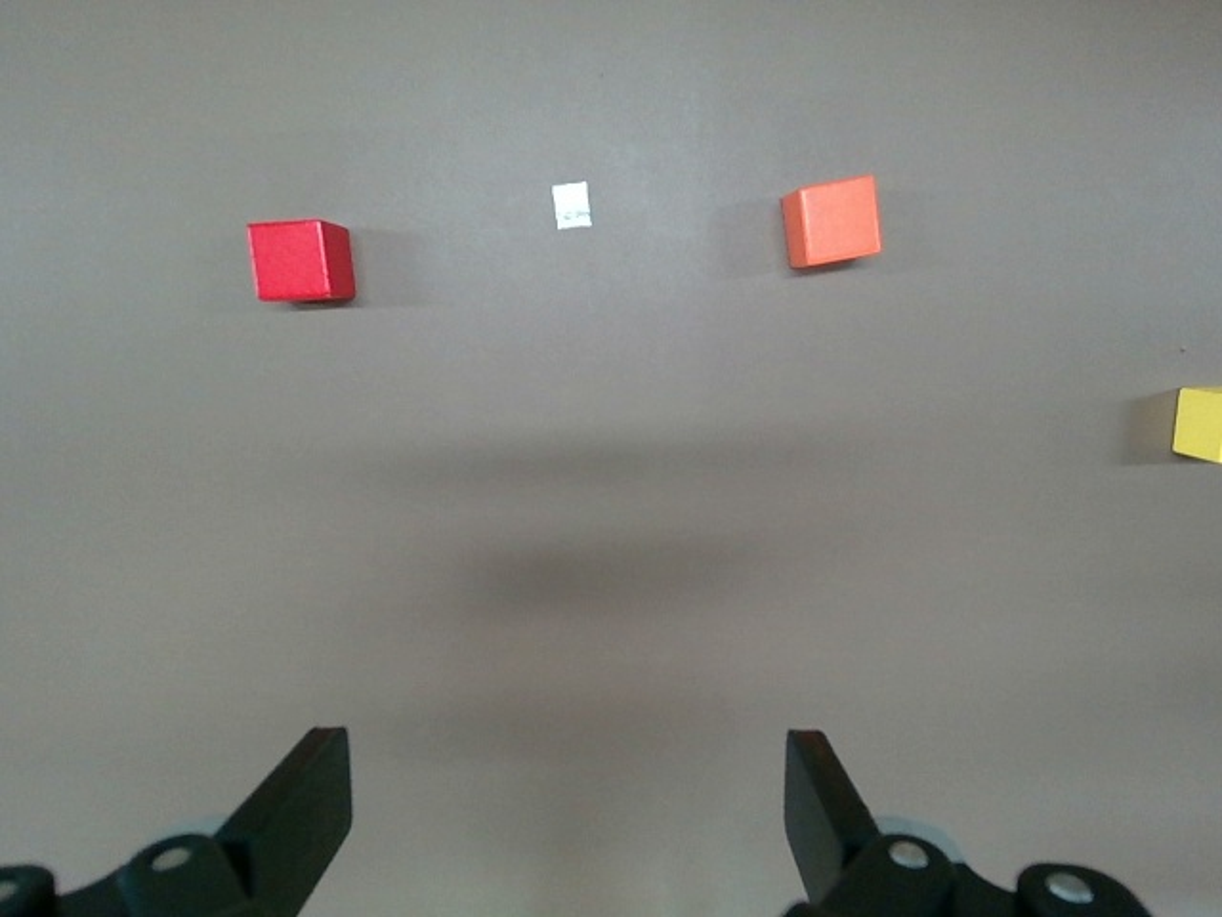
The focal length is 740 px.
To put the orange cube located at (833, 224) on the opposite side of the red cube located at (300, 264) in the camera's view, should it be moved left or right?
Left.
Which word wrongly describes where the orange cube located at (833, 224) is relative to the red cube located at (300, 264), right or left?
Left.
